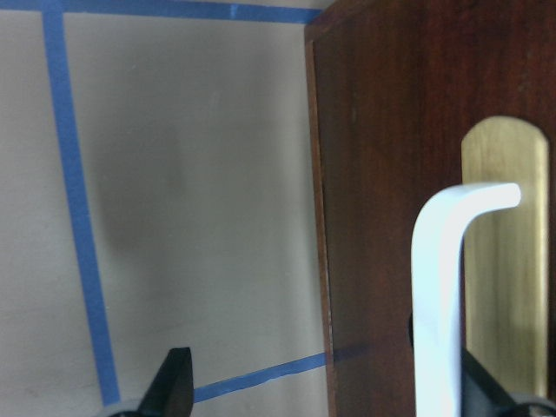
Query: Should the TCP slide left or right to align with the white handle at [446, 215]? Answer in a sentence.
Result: Relative to the gripper, the white handle at [446, 215] is on the right.
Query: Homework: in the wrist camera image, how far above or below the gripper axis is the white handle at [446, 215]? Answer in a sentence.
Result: The gripper's vertical error to the white handle at [446, 215], expressed in its own frame, is 6.0 centimeters up.
